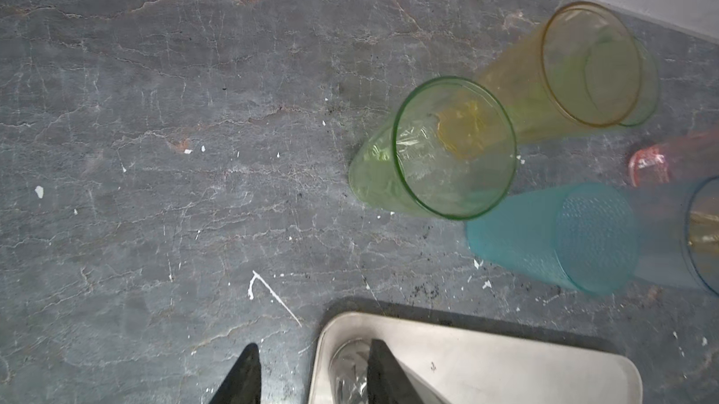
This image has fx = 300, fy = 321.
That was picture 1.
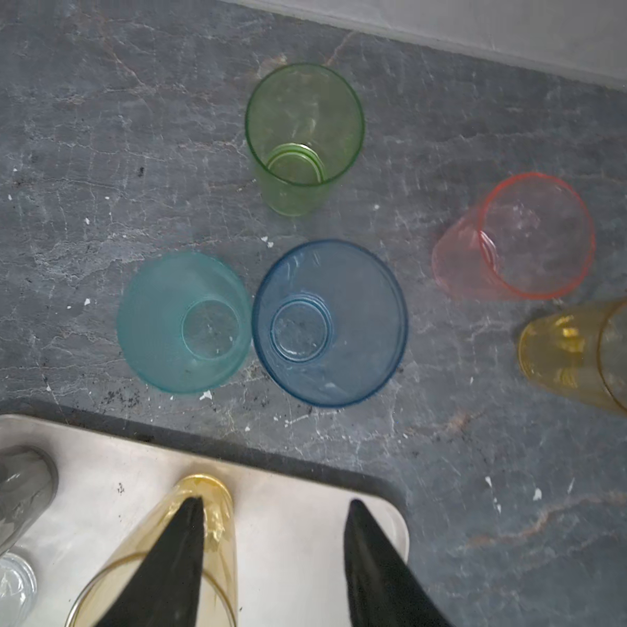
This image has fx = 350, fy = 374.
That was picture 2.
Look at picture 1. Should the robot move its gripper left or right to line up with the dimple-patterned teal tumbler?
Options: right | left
right
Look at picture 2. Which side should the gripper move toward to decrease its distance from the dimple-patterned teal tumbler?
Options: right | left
left
